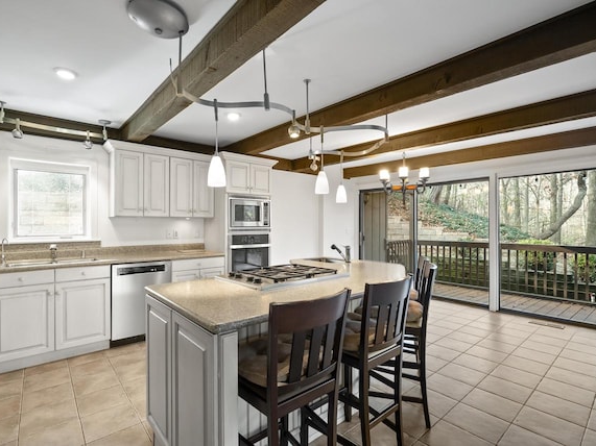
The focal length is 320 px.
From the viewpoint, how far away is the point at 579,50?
6.01ft

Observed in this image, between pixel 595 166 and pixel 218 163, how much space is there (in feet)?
15.9

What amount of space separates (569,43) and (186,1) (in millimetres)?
2058

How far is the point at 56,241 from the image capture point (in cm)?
352

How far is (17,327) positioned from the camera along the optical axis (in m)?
2.85

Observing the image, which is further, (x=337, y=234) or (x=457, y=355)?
(x=337, y=234)

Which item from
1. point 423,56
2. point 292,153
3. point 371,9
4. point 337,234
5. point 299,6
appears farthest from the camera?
point 337,234

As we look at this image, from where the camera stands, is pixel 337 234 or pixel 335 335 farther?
pixel 337 234

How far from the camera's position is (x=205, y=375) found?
1375 millimetres

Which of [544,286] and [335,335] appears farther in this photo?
[544,286]

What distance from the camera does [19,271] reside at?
285cm

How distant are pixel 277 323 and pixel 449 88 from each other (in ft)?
6.70

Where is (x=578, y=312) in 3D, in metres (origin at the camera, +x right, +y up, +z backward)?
(4.02, -1.28, -4.76)

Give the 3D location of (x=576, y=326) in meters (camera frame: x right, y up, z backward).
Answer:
(3.65, -1.36, -4.35)

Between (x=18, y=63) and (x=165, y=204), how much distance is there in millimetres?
2051

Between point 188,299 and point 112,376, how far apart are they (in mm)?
1813

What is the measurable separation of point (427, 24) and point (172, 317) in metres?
2.15

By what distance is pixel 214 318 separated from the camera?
137 centimetres

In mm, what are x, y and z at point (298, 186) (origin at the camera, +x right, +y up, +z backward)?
(-10, 677, -5860)

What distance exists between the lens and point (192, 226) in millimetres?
4599

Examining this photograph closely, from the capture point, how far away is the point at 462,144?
15.1 ft

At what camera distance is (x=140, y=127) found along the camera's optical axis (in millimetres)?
3207

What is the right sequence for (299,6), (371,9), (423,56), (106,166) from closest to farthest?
(299,6)
(371,9)
(423,56)
(106,166)
